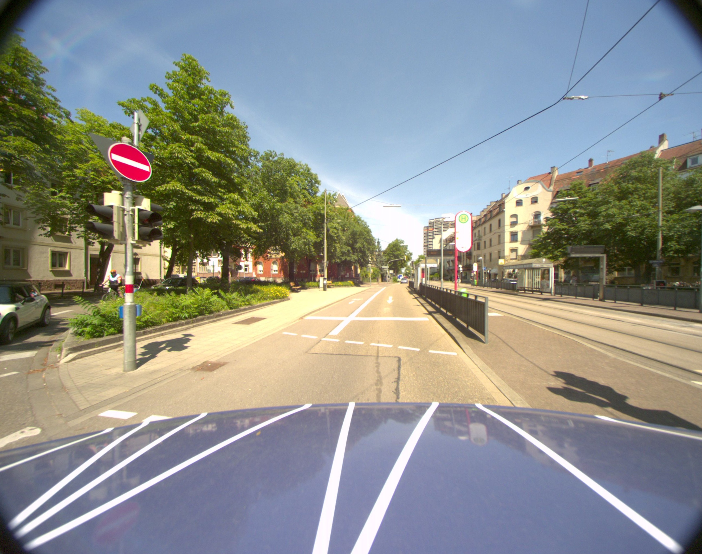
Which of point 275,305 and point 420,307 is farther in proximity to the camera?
point 420,307

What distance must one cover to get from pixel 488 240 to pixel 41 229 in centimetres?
7067

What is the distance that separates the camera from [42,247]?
19893 millimetres

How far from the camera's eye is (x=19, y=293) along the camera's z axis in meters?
6.92

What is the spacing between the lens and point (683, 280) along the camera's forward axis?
3234cm

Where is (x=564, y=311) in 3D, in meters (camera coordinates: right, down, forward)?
(11.85, 1.77, 13.81)

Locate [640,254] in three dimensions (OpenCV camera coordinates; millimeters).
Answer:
(27293, -2406, 23362)

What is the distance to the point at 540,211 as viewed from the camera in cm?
4610

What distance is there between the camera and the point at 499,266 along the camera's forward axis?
5324cm

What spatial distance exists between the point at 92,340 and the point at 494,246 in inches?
2505

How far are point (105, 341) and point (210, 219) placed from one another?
5.70m

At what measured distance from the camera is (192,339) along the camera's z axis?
22.2 feet

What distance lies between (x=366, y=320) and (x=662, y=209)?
3138 cm

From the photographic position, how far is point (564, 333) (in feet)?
26.4

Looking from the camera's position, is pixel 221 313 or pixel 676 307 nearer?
pixel 221 313

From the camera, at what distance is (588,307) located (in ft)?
47.3

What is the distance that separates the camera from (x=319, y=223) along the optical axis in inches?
1180

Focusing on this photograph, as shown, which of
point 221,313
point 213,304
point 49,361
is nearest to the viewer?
point 49,361

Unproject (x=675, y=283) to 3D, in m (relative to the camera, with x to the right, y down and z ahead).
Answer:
(43.20, 0.45, 32.99)

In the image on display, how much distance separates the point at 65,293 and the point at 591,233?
48.0m

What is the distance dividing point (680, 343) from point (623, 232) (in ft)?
72.5

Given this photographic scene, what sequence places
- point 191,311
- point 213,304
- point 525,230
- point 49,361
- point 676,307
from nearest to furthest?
point 49,361
point 191,311
point 213,304
point 676,307
point 525,230

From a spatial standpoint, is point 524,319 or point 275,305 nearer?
point 524,319
